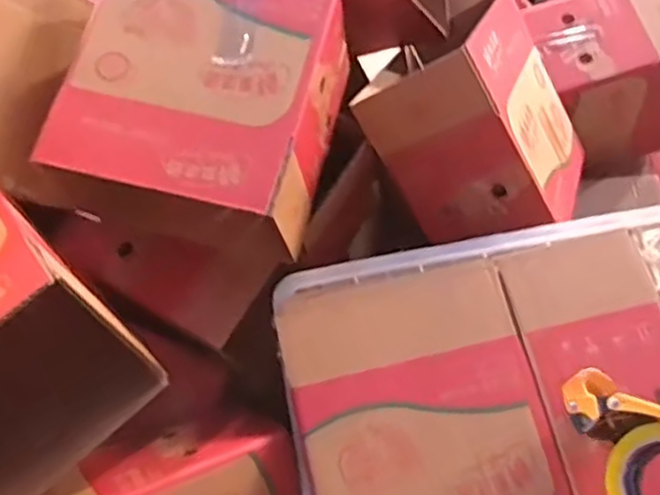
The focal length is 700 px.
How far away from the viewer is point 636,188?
3.879 feet

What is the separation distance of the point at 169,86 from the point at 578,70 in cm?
66.2

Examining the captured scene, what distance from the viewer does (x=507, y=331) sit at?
30.16 inches

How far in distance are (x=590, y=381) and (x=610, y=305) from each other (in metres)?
0.12

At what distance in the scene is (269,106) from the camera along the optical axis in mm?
736

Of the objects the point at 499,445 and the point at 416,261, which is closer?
the point at 499,445

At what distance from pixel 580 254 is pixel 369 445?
1.081 feet

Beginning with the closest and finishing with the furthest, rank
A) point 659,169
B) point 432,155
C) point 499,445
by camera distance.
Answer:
point 499,445, point 432,155, point 659,169

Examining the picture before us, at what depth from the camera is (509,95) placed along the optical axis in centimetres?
85.8

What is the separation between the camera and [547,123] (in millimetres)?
977

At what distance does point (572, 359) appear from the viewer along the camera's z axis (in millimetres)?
750

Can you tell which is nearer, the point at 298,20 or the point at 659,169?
the point at 298,20

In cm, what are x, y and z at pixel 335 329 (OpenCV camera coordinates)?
(0.7, 9.3, 79.0)

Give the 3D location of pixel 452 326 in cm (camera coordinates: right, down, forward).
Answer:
(14.0, 9.0, 78.6)

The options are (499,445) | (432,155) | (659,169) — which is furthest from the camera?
(659,169)

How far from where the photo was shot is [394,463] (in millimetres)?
714

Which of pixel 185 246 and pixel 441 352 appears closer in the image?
pixel 441 352

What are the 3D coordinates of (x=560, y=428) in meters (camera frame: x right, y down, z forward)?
(0.242, 0.189, 0.716)

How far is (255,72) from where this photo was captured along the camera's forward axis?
761mm

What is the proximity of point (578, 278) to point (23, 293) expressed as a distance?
574mm

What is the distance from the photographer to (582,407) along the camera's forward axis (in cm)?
66.4

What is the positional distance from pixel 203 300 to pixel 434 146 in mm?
344

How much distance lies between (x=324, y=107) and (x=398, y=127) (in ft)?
0.33
